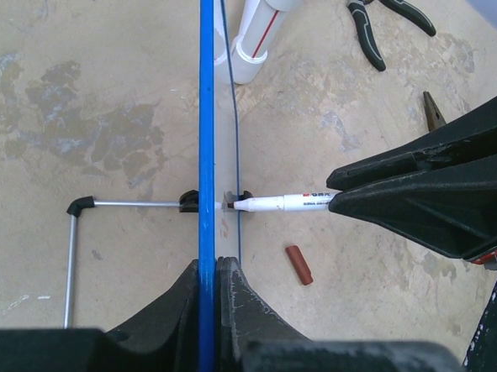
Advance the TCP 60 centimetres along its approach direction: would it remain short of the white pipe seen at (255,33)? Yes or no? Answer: No.
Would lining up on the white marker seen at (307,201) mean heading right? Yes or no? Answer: Yes.
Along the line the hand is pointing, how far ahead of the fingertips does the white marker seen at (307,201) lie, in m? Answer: 0.054
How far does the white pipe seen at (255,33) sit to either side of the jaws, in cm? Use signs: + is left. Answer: -2.7
